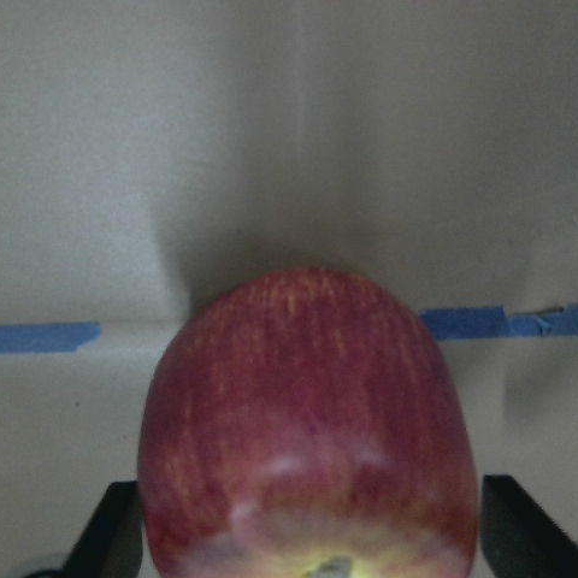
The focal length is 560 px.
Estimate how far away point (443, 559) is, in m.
0.101
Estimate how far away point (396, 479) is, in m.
0.093
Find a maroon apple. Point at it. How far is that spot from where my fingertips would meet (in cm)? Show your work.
Where the fingertips would meet: at (307, 490), depth ≈ 16.0 cm
Maroon apple: at (305, 452), depth ≈ 9.4 cm
Ahead = object depth - fingertip depth = 9.4 - 16.0 = -6.6 cm
Right of the fingertips ≈ -0.5 cm
Down from the fingertips ≈ -3.0 cm
Distance = √(ahead² + right² + down²) = √((-6.6)² + (-0.5)² + (-3.0)²) = 7.3 cm
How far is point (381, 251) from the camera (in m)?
0.144
